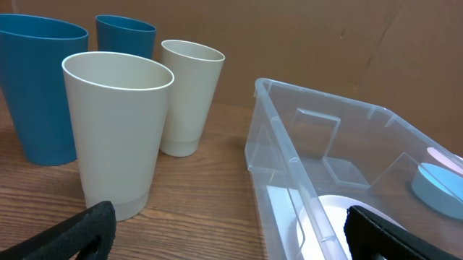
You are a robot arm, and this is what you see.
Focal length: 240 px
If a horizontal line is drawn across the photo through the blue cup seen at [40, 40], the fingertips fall below it.
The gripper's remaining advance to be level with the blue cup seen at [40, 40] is 166 mm.
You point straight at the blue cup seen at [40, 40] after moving 182 mm left and 53 mm up.
